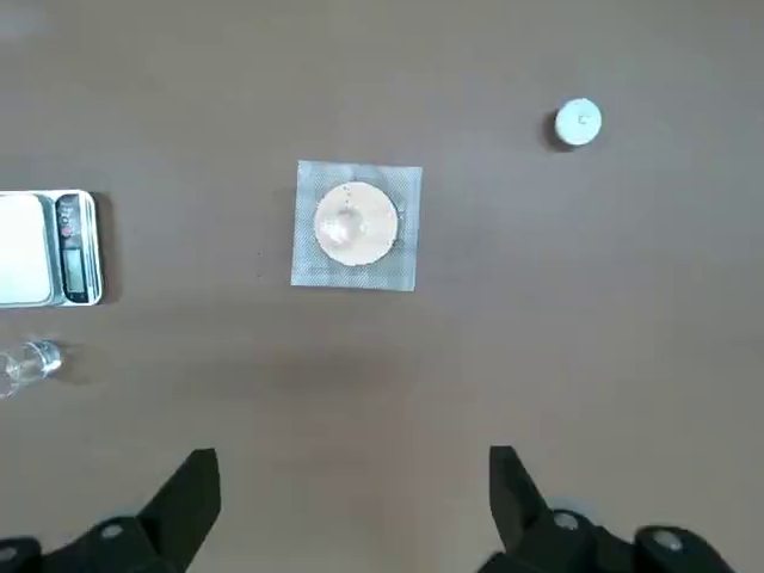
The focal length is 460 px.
[request] the little white cap at <579, 118>, width
[reply] 5.2 cm
[request] How far is the little white cap at <579, 118> located from the balance at <49, 227>?
[reply] 66.3 cm
